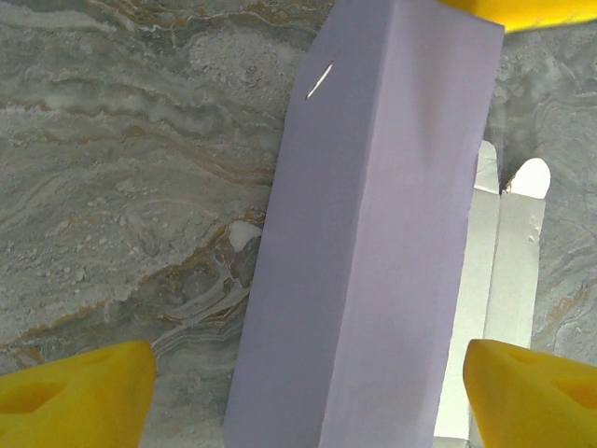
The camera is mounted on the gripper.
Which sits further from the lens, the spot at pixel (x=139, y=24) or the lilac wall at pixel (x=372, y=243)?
spot at pixel (x=139, y=24)
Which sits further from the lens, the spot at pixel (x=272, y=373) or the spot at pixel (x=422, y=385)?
spot at pixel (x=272, y=373)
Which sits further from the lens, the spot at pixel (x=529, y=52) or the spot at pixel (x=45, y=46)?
spot at pixel (x=529, y=52)
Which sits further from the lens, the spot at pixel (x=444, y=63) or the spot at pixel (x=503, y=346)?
spot at pixel (x=444, y=63)
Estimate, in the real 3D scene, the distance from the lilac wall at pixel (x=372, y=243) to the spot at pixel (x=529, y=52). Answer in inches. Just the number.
12.2
